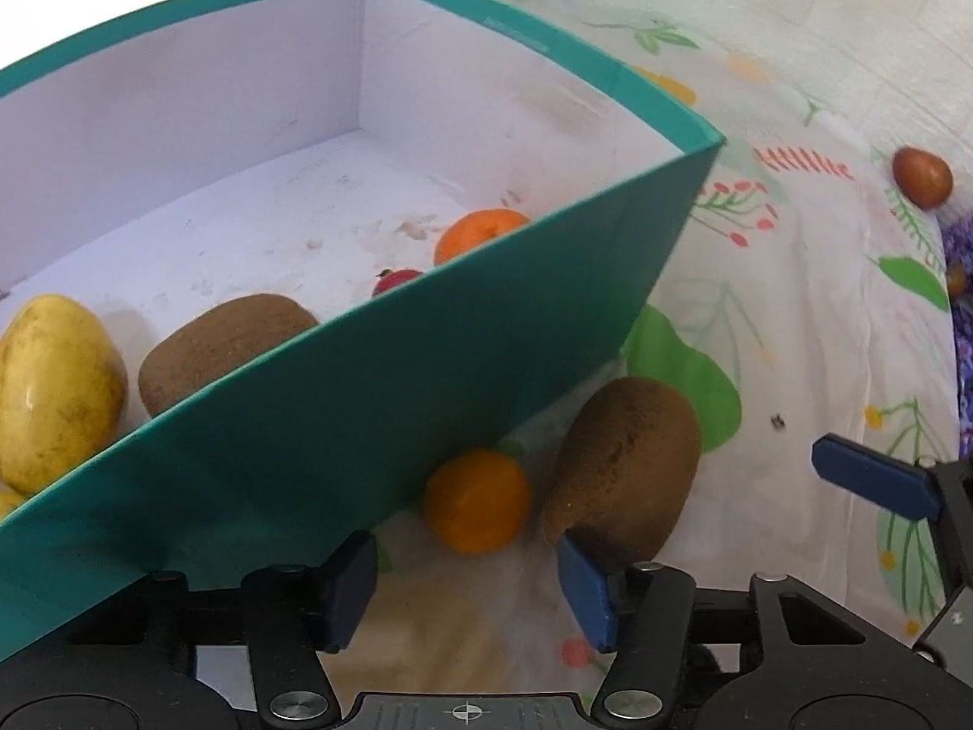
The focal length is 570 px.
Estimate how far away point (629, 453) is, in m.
0.170
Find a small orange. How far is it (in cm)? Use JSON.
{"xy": [478, 500], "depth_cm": 16.6}
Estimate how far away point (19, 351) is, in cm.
13.4
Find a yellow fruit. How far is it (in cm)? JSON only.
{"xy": [53, 394], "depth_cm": 13.7}
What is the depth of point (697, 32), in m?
0.475
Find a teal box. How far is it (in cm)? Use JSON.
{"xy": [293, 134], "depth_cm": 27.6}
